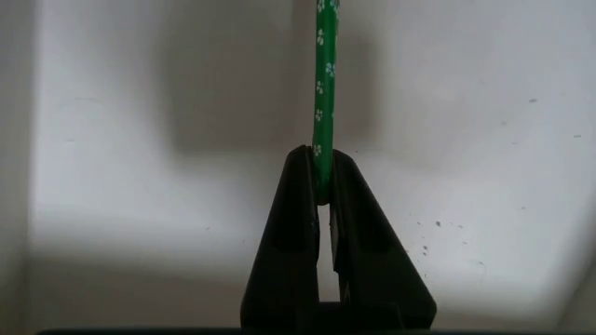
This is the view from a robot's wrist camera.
How far away from the viewer does the point at <491, 130> sit (centimeters)? A rough figure will do. Digits only.
17

How far does the camera sit from the point at <79, 97> (centimeters)? A rough figure will do. Digits only.
13

Please tell me the depth of the point at <567, 167> as seen from the camera. Give it in centimeters. A rough figure will do. Digits only.
18

The point at <105, 55> closer than 7 centimetres to the lens? Reply YES or NO.
NO.

Estimate the camera's range to the point at <38, 191>. Give it in centimeters. A rough figure will do. Digits only.
14

what is distance of the point at <95, 236> to the camera
Give it in centimeters. A rough figure will do. Digits only.
15

camera to the point at <21, 288> distance pls
Give it in centimeters. A rough figure will do. Digits only.
15

